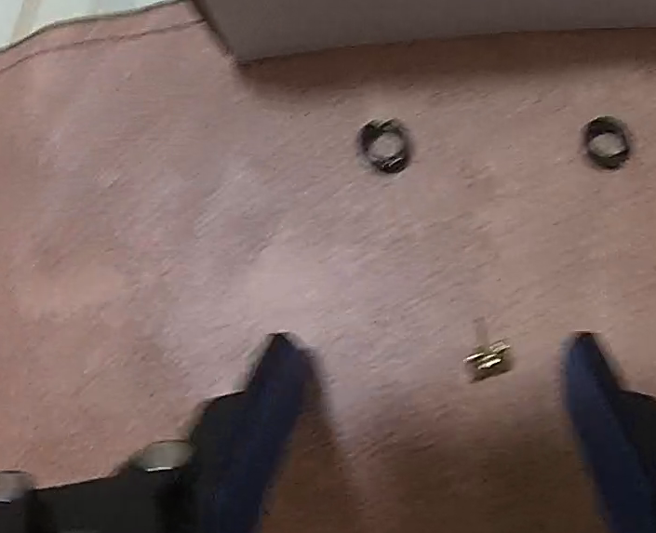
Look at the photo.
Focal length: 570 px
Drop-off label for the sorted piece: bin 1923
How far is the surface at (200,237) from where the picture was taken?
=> 146mm from the camera.
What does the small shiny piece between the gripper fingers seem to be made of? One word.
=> Metal
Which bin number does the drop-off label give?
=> The label says bin 1923.
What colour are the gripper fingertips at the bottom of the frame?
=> They're dark blue.
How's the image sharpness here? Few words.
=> Soft and somewhat blurry
